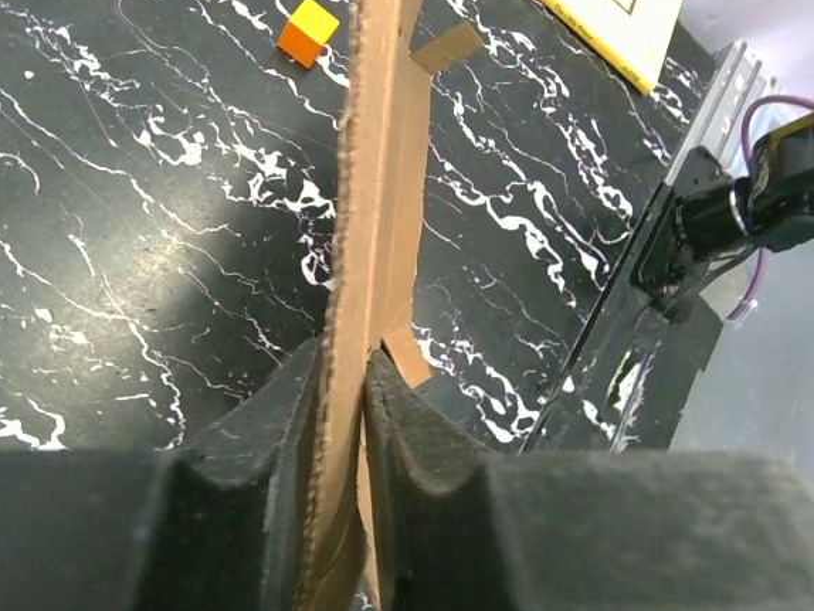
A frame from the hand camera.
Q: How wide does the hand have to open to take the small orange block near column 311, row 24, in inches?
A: Approximately 1.1in
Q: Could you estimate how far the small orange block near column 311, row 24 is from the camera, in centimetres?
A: Approximately 38.5cm
